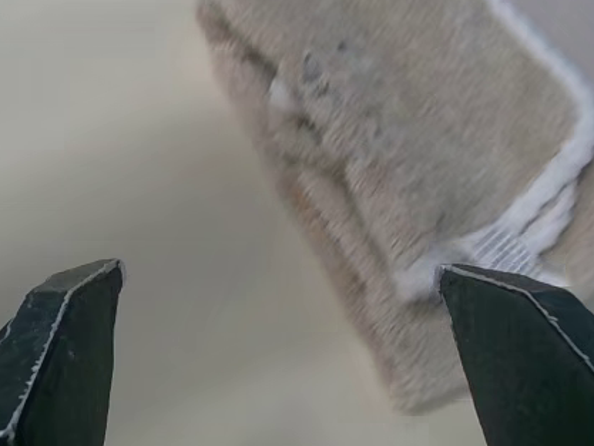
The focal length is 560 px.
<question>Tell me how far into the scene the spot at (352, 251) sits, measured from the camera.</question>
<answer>The camera sees the spot at (352, 251) at a depth of 18.7 centimetres.</answer>
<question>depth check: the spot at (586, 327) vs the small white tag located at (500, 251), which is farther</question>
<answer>Of the spot at (586, 327) and the small white tag located at (500, 251), the one sitting further away is the small white tag located at (500, 251).</answer>
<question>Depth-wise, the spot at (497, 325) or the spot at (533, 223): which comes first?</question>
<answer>Weighing the spot at (497, 325) against the spot at (533, 223) for camera distance, the nearer is the spot at (497, 325).</answer>
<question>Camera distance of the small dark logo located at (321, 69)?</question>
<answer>The camera depth at the small dark logo located at (321, 69) is 19.8 centimetres.</answer>
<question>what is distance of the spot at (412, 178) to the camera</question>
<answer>The estimated depth of the spot at (412, 178) from the camera is 18.6 centimetres.</answer>
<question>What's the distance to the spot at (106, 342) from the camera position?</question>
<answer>The spot at (106, 342) appears at a camera distance of 8.8 centimetres.</answer>
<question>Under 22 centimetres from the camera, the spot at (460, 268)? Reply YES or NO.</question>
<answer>YES.</answer>
